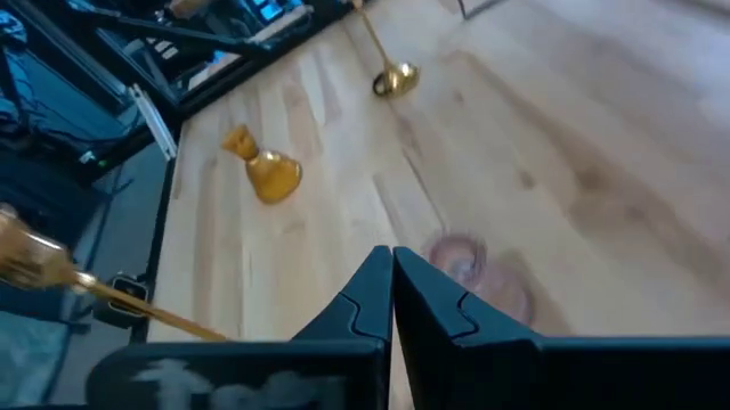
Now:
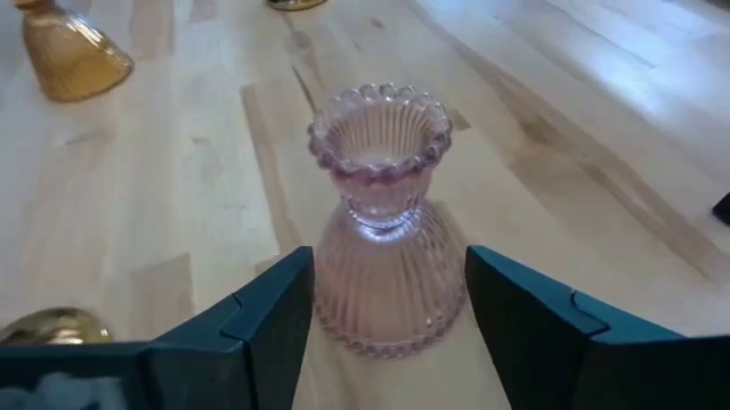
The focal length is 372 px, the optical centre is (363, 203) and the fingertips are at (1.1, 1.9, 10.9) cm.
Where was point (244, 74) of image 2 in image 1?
[372, 164]
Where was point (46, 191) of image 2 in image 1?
[283, 266]
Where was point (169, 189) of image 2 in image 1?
[346, 260]
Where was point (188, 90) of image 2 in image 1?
[339, 184]
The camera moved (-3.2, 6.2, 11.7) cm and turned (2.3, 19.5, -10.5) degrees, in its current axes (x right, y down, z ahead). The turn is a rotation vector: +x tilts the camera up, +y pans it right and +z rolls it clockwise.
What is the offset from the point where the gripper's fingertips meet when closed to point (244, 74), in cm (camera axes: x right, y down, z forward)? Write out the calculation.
Match in image 1: (372, 164)
Lens distortion: small
With the camera's turn undone = (372, 164) rotated by (-2.3, -19.5, 10.5) degrees = (248, 168)
Shift in y = 168 - 74 = 94 px
Pixels from centre = 168 - 203 = -35 px
Depth = (focal length × move down - pixels from centre × move ahead) / shift = (372 × 6.2 - (-35) × 11.7) / 94 = (2306.4 - (-409.5)) / 94 = 2715.9 / 94 = 28.9 cm
Right of the camera = (x - centre x) × depth / focal length = (244 - 363) × 28.9 / 372 = -9.2 cm
Down from the camera = (y - centre y) × depth / focal length = (74 - 203) × 28.9 / 372 = -10.0 cm
Offset = (right, down, depth) - fingertips = (-9.2, -10.0, 28.9) - (1.1, 1.9, 10.9) = (-10.3, -11.9, 18.0) cm
Between the fingers? no
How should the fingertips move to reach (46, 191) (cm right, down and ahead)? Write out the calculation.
Match in image 1: (283, 266)
Lens distortion: small
With the camera's turn undone = (283, 266) rotated by (-2.3, -19.5, 10.5) degrees = (119, 261)
Shift in x = 119 - 46 = 73 px
Pixels from centre = 119 - 363 = -244 px
Depth = (focal length × move right - pixels from centre × move ahead) / shift = (372 × (-3.2) - (-244) × 11.7) / 73 = (-1190.4 - (-2854.8)) / 73 = 1664.4 / 73 = 22.8 cm
Right of the camera ≈ -19.8 cm
Down from the camera ≈ -0.7 cm
Offset = (right, down, depth) - fingertips = (-19.8, -0.7, 22.8) - (1.1, 1.9, 10.9) = (-20.9, -2.6, 11.9) cm
Between the fingers? no
